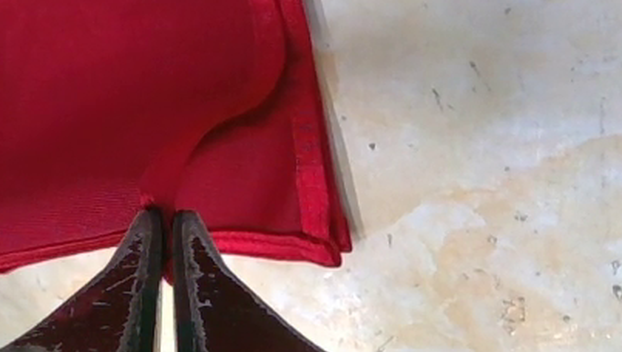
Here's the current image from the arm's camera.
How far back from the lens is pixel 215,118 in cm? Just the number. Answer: 18.8
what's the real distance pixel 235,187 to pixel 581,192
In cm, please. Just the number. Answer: 9.0
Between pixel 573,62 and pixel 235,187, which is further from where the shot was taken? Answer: pixel 235,187
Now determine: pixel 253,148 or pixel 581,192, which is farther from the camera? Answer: pixel 253,148
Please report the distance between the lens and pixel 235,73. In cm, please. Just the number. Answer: 18.4
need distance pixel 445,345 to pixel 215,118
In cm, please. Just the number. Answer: 9.3
